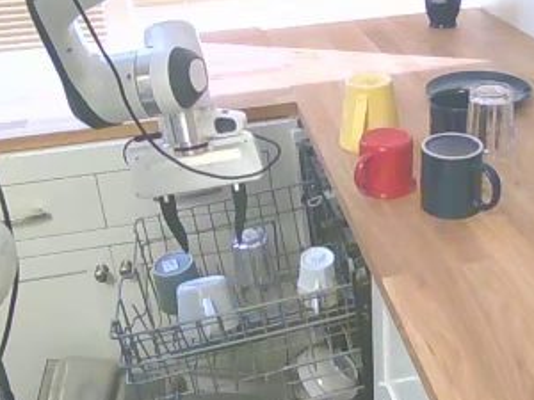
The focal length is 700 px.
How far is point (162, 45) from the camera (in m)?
0.94
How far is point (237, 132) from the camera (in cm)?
103.3
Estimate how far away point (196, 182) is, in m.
1.05
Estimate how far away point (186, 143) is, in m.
1.03
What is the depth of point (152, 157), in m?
1.05
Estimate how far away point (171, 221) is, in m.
1.07
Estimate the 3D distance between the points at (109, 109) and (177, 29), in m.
0.15
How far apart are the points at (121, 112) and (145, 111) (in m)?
0.03
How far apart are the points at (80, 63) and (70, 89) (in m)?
0.04
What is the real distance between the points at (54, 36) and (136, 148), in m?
0.26
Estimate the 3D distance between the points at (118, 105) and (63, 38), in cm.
12.0
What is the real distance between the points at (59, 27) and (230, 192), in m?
0.37
